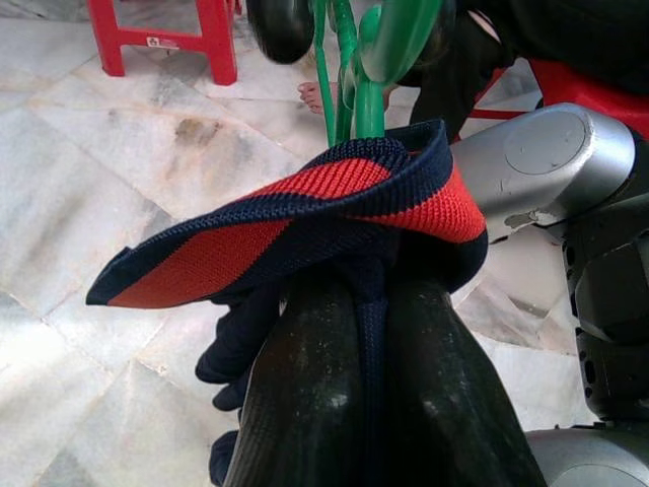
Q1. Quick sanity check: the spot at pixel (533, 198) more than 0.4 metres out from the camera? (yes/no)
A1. no

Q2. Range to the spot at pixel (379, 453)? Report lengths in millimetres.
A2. 62

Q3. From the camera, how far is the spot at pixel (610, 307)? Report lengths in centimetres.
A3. 23.5

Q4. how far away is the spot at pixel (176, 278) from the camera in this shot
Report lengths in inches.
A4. 3.0

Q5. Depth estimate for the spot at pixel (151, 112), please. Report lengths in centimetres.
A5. 103.9

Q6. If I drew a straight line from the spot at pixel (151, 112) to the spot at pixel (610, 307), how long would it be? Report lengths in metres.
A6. 1.077

